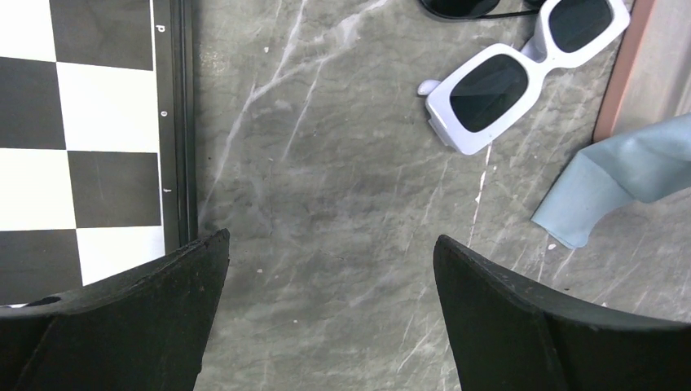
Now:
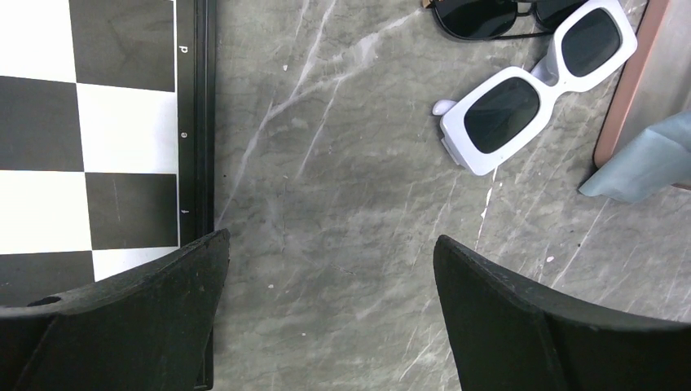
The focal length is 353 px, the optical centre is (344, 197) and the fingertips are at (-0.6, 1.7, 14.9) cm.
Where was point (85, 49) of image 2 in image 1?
[63, 28]
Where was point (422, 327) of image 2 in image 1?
[419, 316]
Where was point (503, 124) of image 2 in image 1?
[493, 104]
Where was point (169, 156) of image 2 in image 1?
[149, 135]
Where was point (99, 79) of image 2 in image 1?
[78, 58]
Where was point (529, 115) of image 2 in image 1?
[518, 94]
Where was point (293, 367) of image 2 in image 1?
[286, 355]
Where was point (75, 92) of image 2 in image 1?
[55, 71]
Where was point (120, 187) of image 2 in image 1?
[102, 166]
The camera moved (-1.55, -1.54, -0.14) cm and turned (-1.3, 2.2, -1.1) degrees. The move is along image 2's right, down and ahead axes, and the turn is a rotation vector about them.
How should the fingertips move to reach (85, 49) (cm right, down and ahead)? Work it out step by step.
Match in image 1: (63, 28)
Lens distortion: small
Corrected for the turn = (63, 28) rotated by (1.3, -2.2, 1.1) degrees = (40, 7)
Disparity in x = 40 − 85 = -45 px
Pixels from centre = 40 − 344 = -304 px
Depth = (focal length × move right − pixels from centre × move ahead) / disparity = (353 × (-1.55) − (-304) × (-0.14)) / (-45) = (-547.15 − 42.56) / (-45) = -589.71 / (-45) = 13.1 cm
Right of the camera ≈ -9.8 cm
Down from the camera ≈ -5.6 cm
From the fingertips = (right, down, depth) − fingertips = (-9.8, -5.6, 13.1) − (-0.6, 1.7, 14.9) = (-9.2, -7.3, -1.8) cm
Is that point where the fingertips would close? no
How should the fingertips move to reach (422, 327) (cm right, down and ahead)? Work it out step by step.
Match in image 1: (419, 316)
Lens distortion: small
Corrected for the turn = (419, 316) rotated by (1.3, -2.2, 1.1) degrees = (402, 308)
Disparity in x = 402 − 422 = -20 px
Pixels from centre = 402 − 344 = 58 px
Depth = (focal length × move right − pixels from centre × move ahead) / disparity = (353 × (-1.55) − 58 × (-0.14)) / (-20) = (-547.15 − (-8.12)) / (-20) = -539.03 / (-20) = 27.0 cm
Right of the camera = (x − centre x) × depth / focal length = (422 − 344) × 27.0 / 353 = 6.0 cm
Down from the camera = (y − centre y) × depth / focal length = (327 − 197) × 27.0 / 353 = 9.9 cm
From the fingertips = (right, down, depth) − fingertips = (6.0, 9.9, 27.0) − (-0.6, 1.7, 14.9) = (6.6, 8.2, 12.1) cm
Is that point where the fingertips would close? no
